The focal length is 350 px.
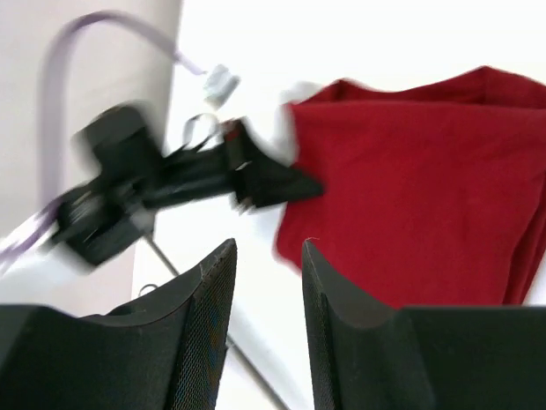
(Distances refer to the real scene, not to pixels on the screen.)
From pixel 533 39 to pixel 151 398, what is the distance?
12.67 inches

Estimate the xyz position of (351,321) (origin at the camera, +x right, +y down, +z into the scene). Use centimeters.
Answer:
(1.5, 2.2, 6.4)

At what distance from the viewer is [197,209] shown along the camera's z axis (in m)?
0.63

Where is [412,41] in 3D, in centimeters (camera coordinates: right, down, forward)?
(12.9, -15.2, 31.3)

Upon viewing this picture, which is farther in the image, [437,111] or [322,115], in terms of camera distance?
[322,115]

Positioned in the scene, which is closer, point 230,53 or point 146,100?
point 230,53

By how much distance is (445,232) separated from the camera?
0.29 meters

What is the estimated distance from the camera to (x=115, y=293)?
0.86 metres

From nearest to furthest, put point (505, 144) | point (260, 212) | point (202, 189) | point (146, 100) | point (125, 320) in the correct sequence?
point (125, 320), point (505, 144), point (202, 189), point (260, 212), point (146, 100)

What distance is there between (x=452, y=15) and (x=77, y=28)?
0.58 m

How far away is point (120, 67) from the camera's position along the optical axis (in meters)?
0.65

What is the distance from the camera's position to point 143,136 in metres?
0.31

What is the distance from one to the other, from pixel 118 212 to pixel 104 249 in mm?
46

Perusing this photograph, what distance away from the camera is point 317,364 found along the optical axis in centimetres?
9.0

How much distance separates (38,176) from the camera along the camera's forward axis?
2.103 feet

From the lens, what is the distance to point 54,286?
0.36 metres

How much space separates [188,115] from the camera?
2.068 ft

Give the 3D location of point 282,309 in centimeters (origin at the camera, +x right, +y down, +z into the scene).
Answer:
(1.3, 14.4, 47.5)

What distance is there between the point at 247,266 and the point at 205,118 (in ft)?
0.85

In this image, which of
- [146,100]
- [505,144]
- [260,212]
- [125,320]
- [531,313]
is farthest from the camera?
[146,100]

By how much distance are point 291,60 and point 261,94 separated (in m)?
0.07

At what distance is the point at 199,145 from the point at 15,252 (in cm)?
20.4
